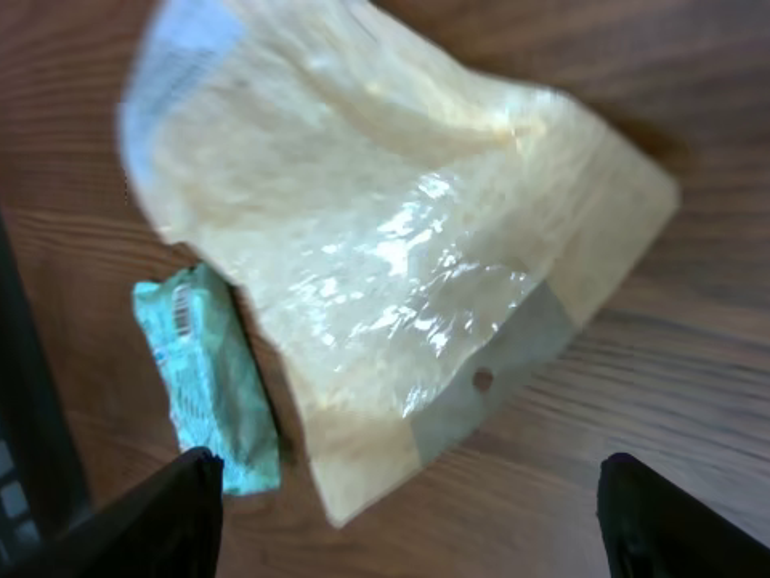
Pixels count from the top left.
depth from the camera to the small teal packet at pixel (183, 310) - 10.2 inches
